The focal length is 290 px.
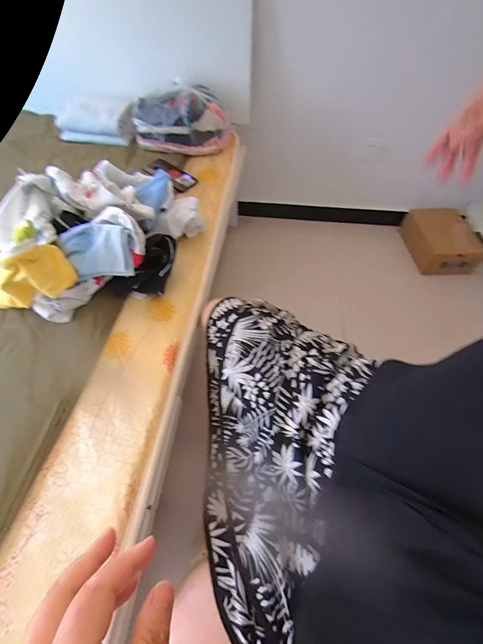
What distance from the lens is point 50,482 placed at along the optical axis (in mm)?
441

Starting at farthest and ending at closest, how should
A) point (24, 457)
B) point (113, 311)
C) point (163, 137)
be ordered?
1. point (163, 137)
2. point (113, 311)
3. point (24, 457)

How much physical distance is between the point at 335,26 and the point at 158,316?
26.45 inches

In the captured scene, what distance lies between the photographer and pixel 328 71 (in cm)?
69.2

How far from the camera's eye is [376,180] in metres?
1.108

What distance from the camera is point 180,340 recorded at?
1.923 ft

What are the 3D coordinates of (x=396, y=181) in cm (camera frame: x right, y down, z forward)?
(57.7, -51.9, 107.8)

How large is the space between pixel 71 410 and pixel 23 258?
0.871 ft

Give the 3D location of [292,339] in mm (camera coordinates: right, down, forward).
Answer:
(95, 33, 539)

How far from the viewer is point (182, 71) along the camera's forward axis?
1003 millimetres

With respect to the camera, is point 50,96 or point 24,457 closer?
point 24,457

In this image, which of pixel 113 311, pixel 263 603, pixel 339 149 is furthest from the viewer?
pixel 339 149

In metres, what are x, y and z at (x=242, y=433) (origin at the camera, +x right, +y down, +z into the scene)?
(0.002, 0.198, 0.519)

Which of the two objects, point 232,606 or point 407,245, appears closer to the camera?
point 232,606

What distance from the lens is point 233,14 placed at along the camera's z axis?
2.607 ft

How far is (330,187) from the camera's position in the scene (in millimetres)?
1202

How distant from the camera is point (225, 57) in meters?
0.906

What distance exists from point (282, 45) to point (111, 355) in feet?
2.903

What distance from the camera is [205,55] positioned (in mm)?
929

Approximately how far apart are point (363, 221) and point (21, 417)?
4.530 ft

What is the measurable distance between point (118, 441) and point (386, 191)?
4.080 ft

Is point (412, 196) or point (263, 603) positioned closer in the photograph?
point (263, 603)

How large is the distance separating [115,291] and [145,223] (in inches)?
7.07
